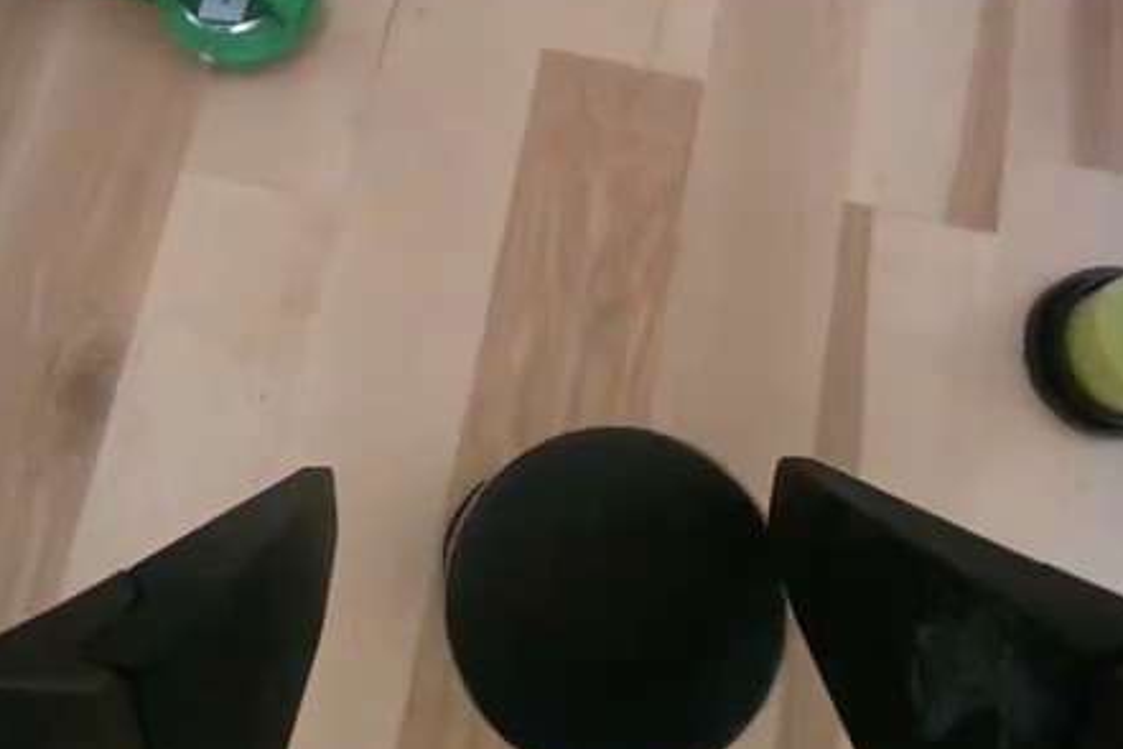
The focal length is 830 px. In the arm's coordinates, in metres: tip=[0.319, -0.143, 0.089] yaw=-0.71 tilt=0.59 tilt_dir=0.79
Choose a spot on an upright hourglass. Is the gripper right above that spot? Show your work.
Upright hourglass: pixel (614, 605)
Spot straight below the gripper: (565, 496)
Gap right in the picture ≈ 0.005 m
Gap up in the picture ≈ -0.014 m
Picture right, in the arm's axes = (cos(yaw), sin(yaw)) = (cos(-0.71), sin(-0.71)) = (0.758, -0.652)
Picture up, in the arm's axes = (-sin(yaw), cos(yaw)) = (0.652, 0.758)
Move = gap right × picture right + gap up × picture up = 0.005 × (0.758, -0.652) + (-0.014) × (0.652, 0.758) = (-0.005, -0.014) m
New position = tip + move = (0.319, -0.143) + (-0.005, -0.014) = (0.314, -0.157) m
Length of the move = √((-0.005)² + (-0.014)²) = 0.015 m
Lined up (within 0.02 m)? 0.015 < 0.02, so yes
